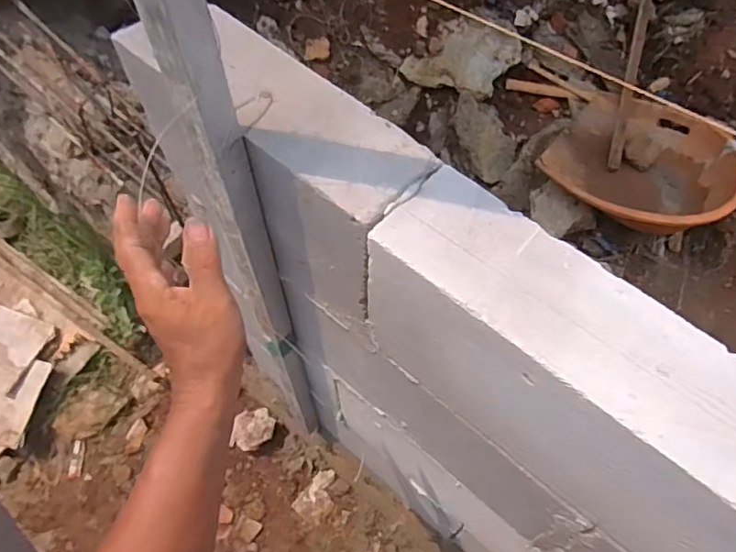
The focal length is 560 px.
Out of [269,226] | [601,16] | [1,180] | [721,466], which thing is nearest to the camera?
[721,466]

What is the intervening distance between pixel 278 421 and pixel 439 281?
1.005 m

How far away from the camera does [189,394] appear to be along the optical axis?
376 mm

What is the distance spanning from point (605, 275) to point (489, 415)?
183 mm

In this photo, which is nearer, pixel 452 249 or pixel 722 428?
pixel 722 428

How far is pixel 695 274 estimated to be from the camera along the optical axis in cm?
128.0

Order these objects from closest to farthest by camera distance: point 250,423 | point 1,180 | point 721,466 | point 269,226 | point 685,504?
point 721,466 < point 685,504 < point 269,226 < point 250,423 < point 1,180

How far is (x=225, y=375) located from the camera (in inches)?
14.97

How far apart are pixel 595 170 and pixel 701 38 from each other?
0.492 metres

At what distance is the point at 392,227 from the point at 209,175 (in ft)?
0.557

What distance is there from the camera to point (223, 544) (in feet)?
4.044

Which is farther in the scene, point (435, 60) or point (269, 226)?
point (435, 60)

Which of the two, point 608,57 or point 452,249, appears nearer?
point 452,249

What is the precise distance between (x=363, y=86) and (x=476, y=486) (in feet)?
3.277

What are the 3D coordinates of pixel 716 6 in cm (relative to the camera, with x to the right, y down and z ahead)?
(92.9, -71.7, 145.6)

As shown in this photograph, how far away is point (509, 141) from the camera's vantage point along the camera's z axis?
1.398m

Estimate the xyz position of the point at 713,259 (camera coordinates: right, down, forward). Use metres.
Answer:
(0.816, -0.040, 1.279)

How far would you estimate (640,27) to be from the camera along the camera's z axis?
1.417m

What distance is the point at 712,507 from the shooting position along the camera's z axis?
0.351 m

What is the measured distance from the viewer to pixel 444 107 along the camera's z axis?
138.7 centimetres

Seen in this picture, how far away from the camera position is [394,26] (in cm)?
134.4

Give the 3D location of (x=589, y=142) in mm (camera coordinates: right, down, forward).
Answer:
(536, -322, 1332)

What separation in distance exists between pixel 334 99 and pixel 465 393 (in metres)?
0.295
